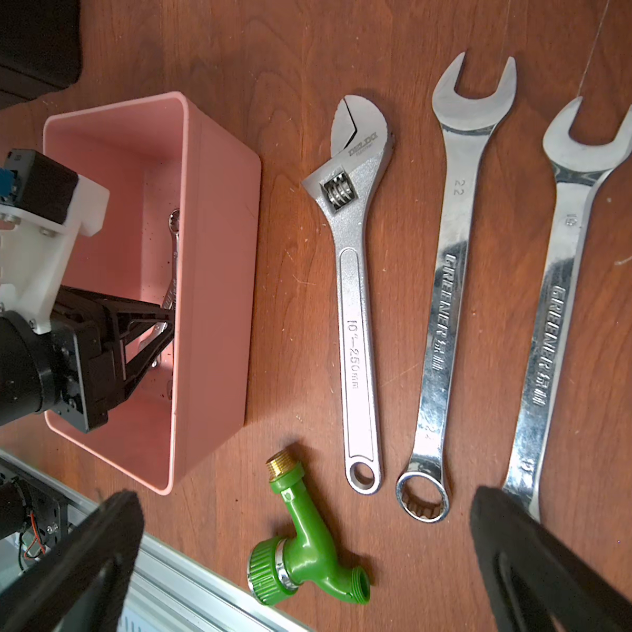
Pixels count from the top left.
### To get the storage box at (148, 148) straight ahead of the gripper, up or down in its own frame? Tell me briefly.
Shift up.

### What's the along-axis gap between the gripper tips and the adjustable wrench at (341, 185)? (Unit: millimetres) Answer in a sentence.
Projected onto the approach axis, the distance from the fingertips to the adjustable wrench at (341, 185) comes to 176 millimetres.

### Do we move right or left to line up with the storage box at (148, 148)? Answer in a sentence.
Relative to my fingers, the storage box at (148, 148) is on my left.

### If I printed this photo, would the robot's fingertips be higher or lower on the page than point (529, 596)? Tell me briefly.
The robot's fingertips are higher in the photo.

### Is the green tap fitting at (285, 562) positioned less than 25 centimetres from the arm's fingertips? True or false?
true

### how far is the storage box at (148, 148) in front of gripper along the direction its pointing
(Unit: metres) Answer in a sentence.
The gripper's remaining advance to be level with the storage box at (148, 148) is 0.251 metres.

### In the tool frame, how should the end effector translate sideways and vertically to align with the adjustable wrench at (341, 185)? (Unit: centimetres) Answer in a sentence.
It's 1.7 centimetres right and 5.4 centimetres up in the gripper's frame.

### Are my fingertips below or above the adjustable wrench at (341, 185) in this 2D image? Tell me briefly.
In the 2D image, the fingertips are below the adjustable wrench at (341, 185).

